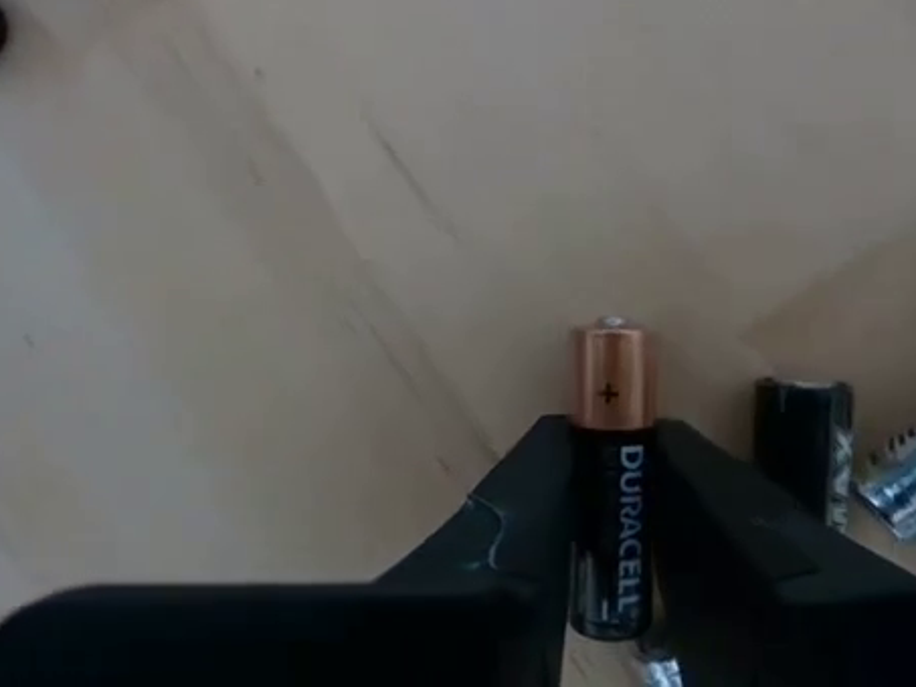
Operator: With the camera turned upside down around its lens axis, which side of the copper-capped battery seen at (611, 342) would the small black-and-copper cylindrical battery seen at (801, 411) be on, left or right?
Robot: left
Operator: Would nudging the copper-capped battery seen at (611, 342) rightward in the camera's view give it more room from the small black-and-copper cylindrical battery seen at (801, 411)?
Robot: no
